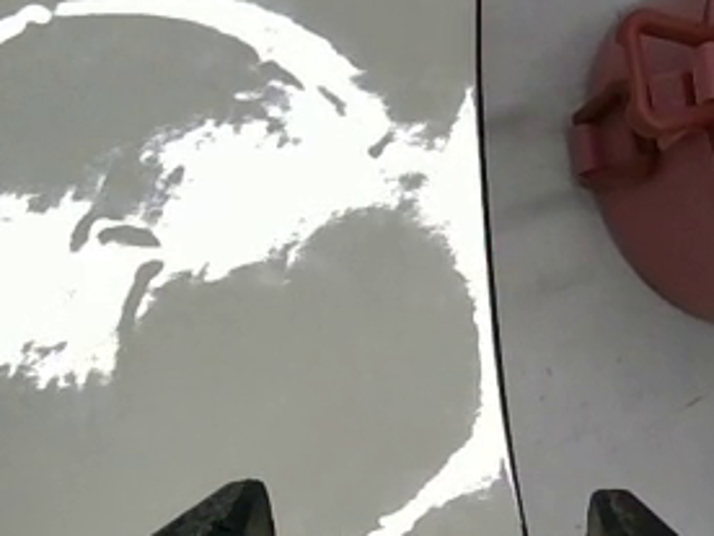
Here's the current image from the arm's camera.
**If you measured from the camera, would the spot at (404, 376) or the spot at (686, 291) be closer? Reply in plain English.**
the spot at (404, 376)

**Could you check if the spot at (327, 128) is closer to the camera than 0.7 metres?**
yes

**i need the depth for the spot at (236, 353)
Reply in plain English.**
Roughly 0.312 metres from the viewpoint.

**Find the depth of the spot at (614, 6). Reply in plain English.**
Somewhere near 0.417 metres.

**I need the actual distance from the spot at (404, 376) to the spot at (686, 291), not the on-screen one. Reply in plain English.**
Estimated: 0.127 metres.

